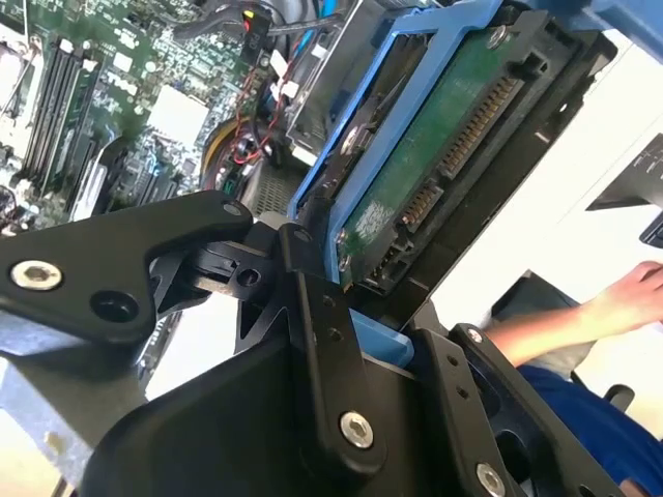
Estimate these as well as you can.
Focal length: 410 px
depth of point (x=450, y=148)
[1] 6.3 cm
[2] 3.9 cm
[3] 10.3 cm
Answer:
3
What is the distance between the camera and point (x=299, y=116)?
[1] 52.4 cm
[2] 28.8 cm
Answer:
2
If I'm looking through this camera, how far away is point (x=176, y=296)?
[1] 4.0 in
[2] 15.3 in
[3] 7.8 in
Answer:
1
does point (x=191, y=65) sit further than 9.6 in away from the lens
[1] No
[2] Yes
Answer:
2
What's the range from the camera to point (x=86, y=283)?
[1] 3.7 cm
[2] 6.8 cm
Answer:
2
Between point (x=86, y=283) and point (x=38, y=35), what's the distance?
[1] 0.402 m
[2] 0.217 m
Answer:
1
